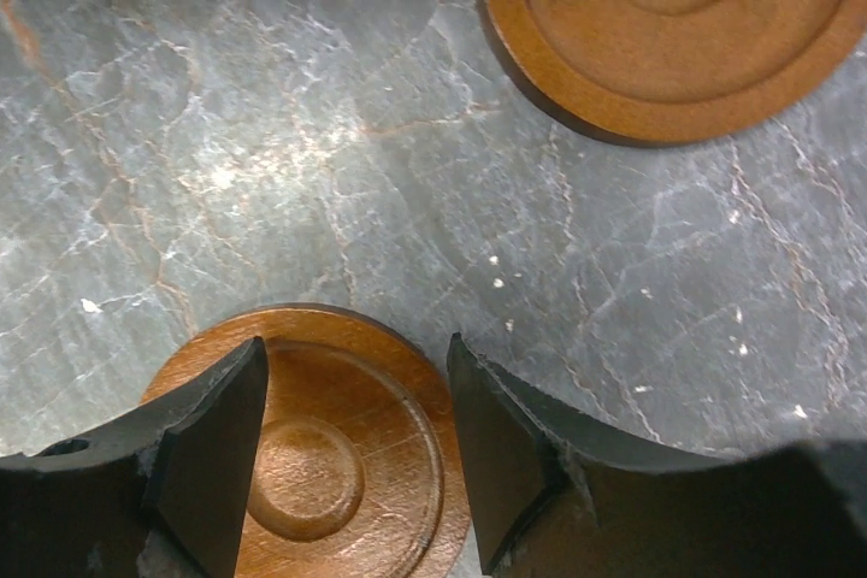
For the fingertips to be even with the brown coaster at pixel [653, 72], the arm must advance 5.6 cm.
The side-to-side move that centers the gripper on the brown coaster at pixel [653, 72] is 8.2 cm right.
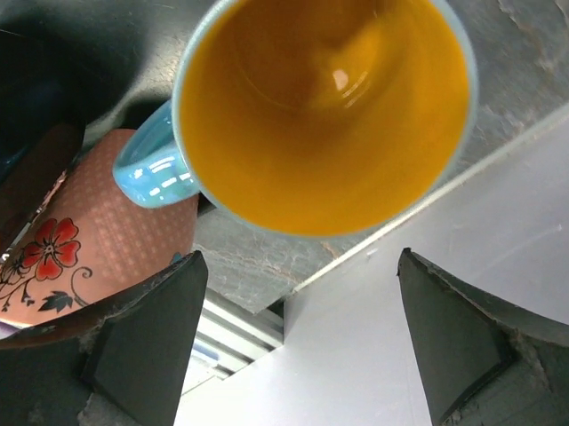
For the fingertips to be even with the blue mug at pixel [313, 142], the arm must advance 6.2 cm.
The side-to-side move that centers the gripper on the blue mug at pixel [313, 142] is 0.6 cm right.
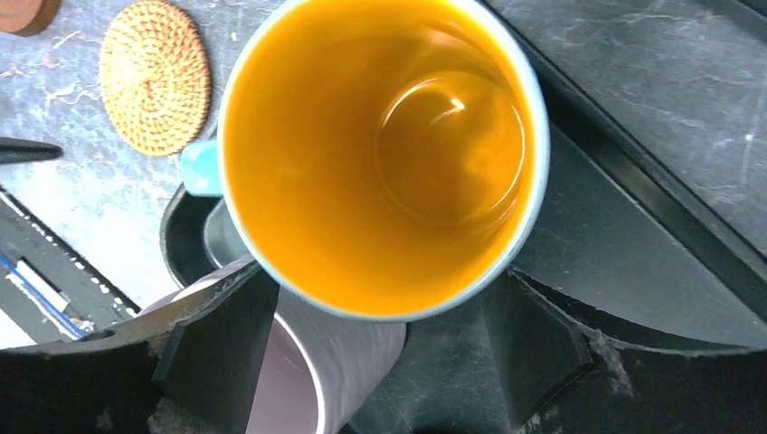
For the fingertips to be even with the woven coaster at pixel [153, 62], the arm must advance 15.8 cm.
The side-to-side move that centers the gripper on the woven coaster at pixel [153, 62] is 14.8 cm left.
